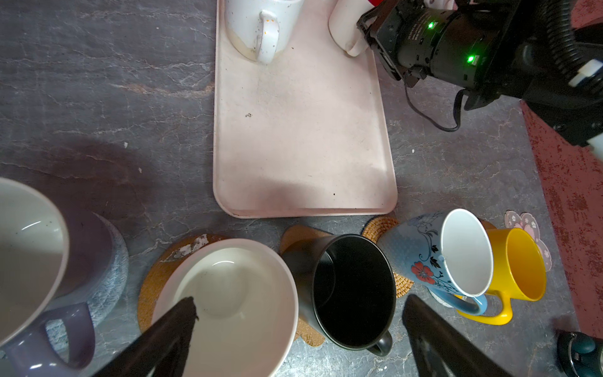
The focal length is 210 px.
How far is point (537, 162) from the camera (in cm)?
61.6
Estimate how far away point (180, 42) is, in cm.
27.1
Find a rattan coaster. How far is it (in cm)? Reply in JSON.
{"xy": [183, 249], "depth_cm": 21.0}
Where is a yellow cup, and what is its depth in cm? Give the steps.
Pixel: (520, 274)
Opposite edges: (494, 324), (525, 232)
Apparent size = √((525 - 494)² + (324 - 232)²) = 97 px
True size ≈ 12.1 cm
Depth = focal length · true size / apparent size = 210 · 12.1 / 97 = 26.2 cm
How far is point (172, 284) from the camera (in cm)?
11.7
